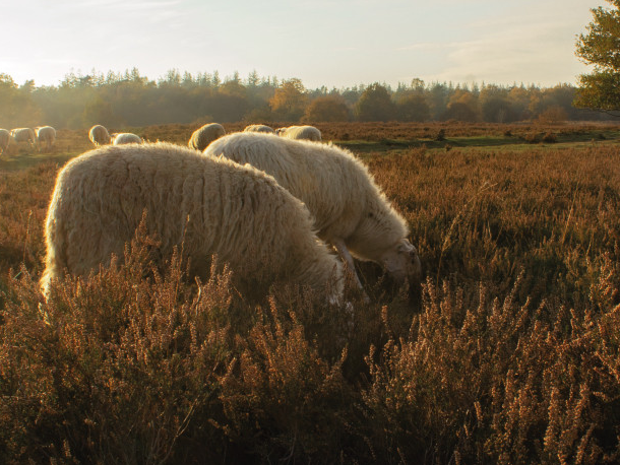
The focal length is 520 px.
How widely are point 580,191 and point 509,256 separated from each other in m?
4.03

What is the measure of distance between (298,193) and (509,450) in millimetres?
3703

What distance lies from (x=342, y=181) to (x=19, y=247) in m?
3.55

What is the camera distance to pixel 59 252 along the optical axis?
340 centimetres

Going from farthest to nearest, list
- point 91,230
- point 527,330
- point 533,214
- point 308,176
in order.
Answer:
1. point 533,214
2. point 308,176
3. point 91,230
4. point 527,330

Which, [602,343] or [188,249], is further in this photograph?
[188,249]

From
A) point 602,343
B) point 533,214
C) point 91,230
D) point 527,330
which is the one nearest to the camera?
point 602,343

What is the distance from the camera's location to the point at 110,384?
175cm

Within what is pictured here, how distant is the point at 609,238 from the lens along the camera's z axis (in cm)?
523

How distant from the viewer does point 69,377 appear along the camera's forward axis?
1.90 m

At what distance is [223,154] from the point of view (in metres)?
5.28

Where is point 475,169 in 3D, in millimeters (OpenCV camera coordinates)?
(3540, -1367, 10871)

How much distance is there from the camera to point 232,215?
346 cm

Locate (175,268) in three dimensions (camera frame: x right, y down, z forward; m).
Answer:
(-0.61, 0.16, 2.38)

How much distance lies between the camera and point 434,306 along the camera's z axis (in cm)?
229

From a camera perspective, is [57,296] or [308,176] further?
[308,176]

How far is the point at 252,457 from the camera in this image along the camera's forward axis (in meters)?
1.92

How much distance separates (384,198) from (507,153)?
1006cm

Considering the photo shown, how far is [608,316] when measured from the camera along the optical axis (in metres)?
2.22

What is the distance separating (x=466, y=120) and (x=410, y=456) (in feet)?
224

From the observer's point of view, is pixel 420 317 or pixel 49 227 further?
pixel 49 227

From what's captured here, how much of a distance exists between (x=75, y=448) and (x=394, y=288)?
3.44 m

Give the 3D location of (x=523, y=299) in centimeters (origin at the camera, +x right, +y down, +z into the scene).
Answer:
(161, 50, 386)
